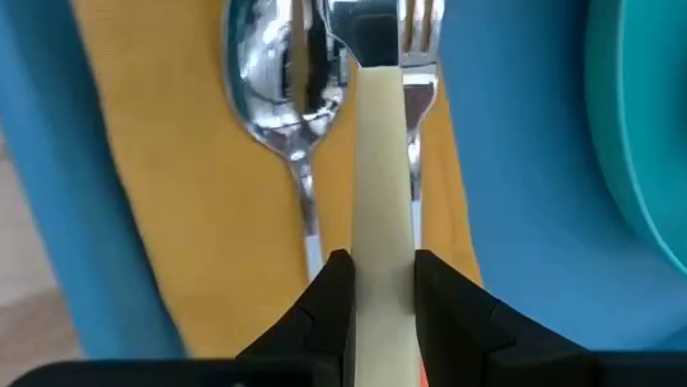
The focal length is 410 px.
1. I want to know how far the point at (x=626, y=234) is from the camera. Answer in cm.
The camera is 21.2 cm from the point at (x=626, y=234).
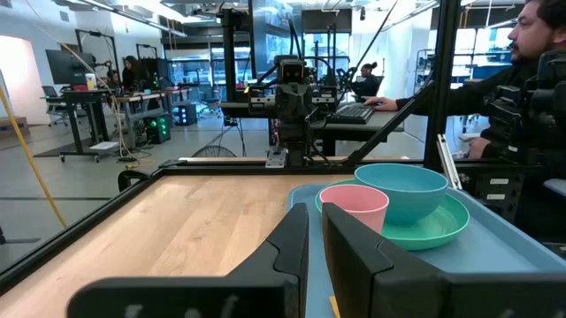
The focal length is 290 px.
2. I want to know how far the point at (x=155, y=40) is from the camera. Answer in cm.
The camera is 502.9 cm from the point at (x=155, y=40).
